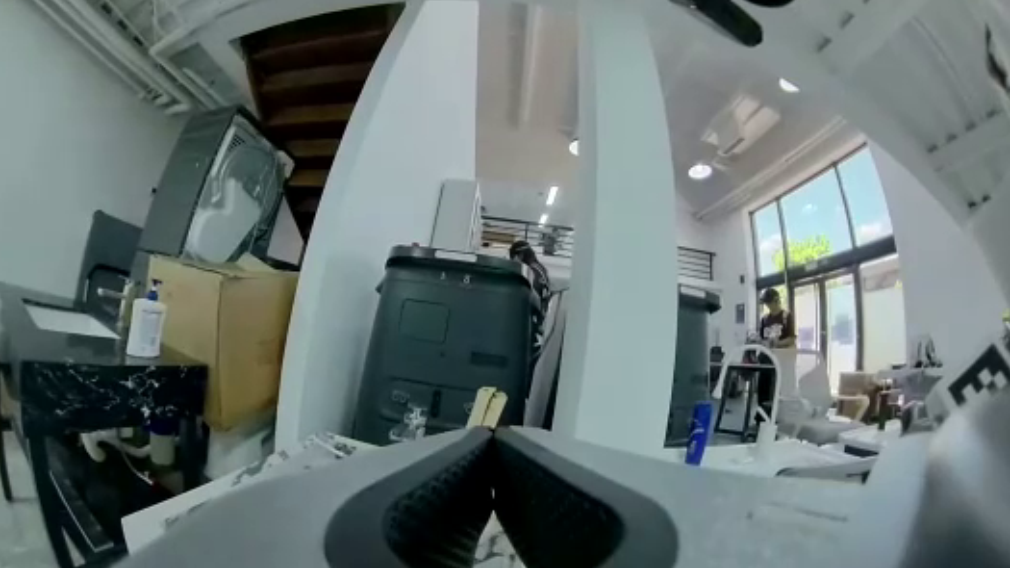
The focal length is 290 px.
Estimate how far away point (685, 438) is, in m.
0.84
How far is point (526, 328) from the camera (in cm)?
97.5
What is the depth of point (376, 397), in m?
0.87
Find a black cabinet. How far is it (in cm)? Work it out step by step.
Pixel: (454, 341)
Endpoints: (369, 337), (530, 366)
Size in pixels = √((530 − 369)² + (366 − 337)²) = 164 px
Real size ≈ 54.8 cm
Depth = focal length × real size / size in pixels = 290 × 54.8 / 164 = 96.9 cm
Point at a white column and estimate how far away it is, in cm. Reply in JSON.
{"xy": [624, 245], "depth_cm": 61.5}
